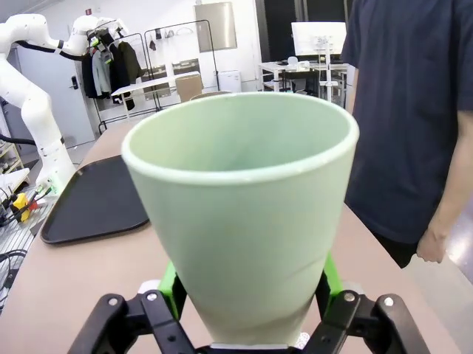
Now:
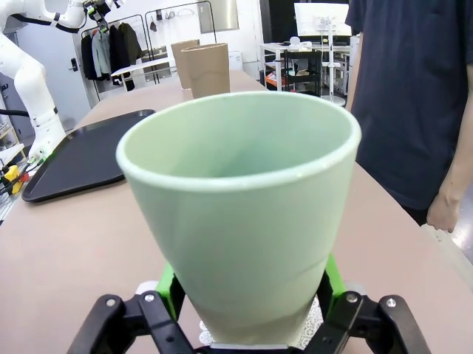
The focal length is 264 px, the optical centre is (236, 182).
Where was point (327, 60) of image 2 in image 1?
[325, 79]
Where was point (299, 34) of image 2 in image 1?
[297, 53]
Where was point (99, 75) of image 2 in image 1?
[99, 94]
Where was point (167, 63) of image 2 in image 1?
[167, 84]
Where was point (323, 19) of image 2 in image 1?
[320, 38]
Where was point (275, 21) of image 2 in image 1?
[273, 39]
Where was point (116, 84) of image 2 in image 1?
[116, 103]
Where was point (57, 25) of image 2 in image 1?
[61, 53]
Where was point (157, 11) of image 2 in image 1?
[156, 30]
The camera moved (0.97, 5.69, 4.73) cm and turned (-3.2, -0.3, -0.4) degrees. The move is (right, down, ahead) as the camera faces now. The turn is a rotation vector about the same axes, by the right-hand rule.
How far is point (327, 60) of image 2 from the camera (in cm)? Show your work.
Match in image 1: (325, 79)
Lens distortion: too large to triangulate
Depth ≈ 286.4 cm
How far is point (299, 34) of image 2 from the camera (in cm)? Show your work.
Match in image 1: (297, 53)
Lens distortion: too large to triangulate
Depth ≈ 270.4 cm
